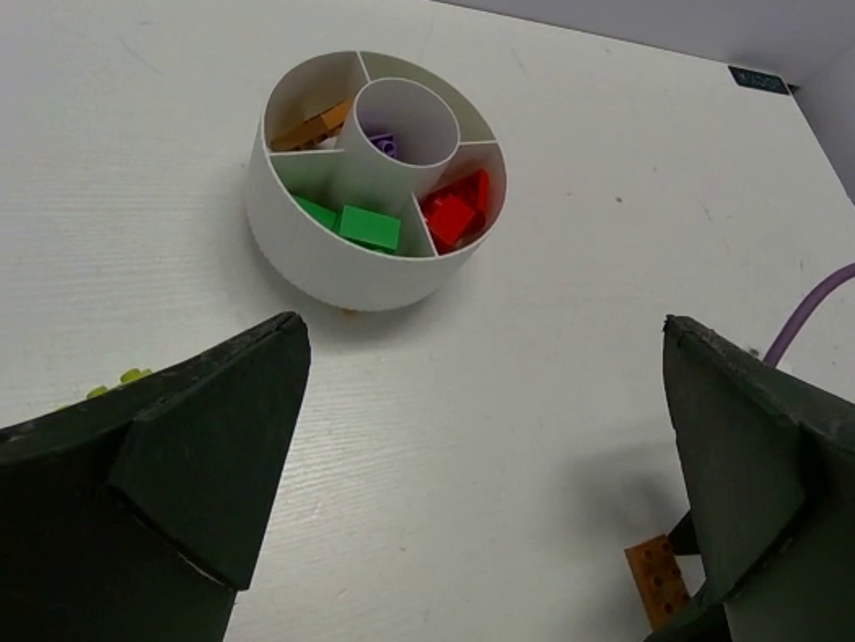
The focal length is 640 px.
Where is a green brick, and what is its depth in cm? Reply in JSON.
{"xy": [375, 230], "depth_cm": 34.3}
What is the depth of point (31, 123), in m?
0.376
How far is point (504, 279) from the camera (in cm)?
48.4
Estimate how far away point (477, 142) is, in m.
0.405
